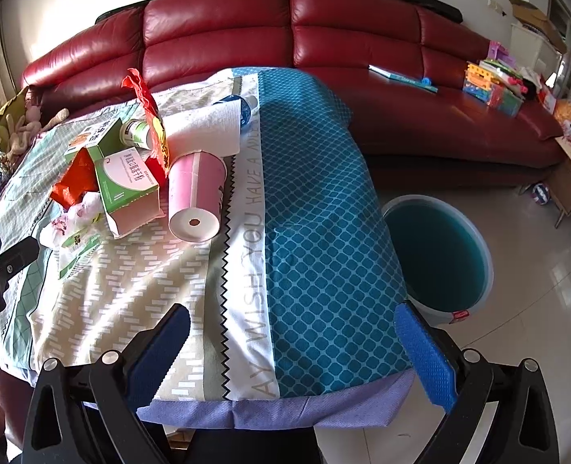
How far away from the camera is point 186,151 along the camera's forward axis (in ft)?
0.932

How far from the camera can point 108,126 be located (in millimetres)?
339

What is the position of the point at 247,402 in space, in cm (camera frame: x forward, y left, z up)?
(16.4, 3.2, -13.6)

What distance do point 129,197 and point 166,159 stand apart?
0.061 m

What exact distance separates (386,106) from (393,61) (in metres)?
0.570

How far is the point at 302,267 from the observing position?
23.6 cm

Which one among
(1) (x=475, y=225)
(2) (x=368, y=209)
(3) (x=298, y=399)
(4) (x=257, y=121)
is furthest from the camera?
(1) (x=475, y=225)

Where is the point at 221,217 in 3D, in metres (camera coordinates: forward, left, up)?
(0.267, 0.070, 0.016)

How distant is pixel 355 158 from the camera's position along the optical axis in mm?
347

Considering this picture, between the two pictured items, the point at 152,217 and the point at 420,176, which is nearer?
the point at 152,217

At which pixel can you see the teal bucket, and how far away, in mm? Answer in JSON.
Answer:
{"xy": [437, 254], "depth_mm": 445}

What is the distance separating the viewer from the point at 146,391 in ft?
0.211

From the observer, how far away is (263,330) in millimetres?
201

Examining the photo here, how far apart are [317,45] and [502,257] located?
1.281 metres

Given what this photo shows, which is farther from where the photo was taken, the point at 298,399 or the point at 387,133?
the point at 387,133

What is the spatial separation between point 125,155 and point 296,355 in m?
0.344

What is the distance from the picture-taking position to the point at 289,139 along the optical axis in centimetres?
37.2

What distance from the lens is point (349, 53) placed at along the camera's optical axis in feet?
2.989
